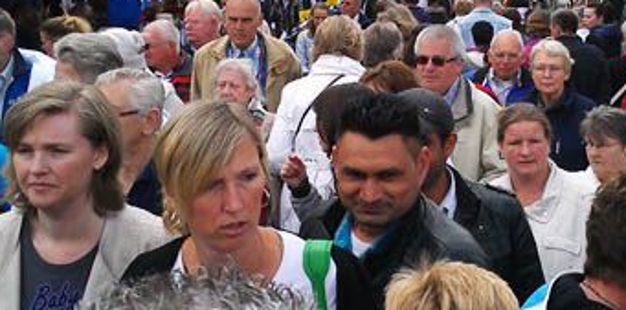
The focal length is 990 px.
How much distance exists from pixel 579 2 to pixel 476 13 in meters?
11.0

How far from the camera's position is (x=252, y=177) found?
2.69m

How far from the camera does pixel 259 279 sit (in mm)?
1725

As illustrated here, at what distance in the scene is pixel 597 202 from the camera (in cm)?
270

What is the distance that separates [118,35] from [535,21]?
5.06 metres

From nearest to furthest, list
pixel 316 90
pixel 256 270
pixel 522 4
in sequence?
pixel 256 270, pixel 316 90, pixel 522 4

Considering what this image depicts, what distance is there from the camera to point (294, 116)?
16.6 ft

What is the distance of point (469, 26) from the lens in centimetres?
1051

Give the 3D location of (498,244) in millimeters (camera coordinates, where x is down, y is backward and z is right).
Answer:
(311, -3433, 643)

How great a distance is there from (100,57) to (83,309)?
372cm

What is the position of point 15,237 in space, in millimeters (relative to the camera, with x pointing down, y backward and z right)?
(248, -3065, -898)

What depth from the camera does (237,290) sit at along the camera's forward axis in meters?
1.48

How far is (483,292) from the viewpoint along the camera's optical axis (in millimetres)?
2068

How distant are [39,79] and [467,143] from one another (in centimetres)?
255

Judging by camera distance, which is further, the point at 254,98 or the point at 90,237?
the point at 254,98

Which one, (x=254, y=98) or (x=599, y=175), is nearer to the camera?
(x=599, y=175)

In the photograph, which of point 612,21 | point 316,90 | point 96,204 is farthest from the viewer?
point 612,21

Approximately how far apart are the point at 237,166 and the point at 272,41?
4.80m

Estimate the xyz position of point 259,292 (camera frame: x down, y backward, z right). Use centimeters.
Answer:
(21, -151, -8)

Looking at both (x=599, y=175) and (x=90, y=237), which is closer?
(x=90, y=237)

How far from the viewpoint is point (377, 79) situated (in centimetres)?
478

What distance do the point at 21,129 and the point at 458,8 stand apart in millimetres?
9300

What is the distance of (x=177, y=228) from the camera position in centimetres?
305
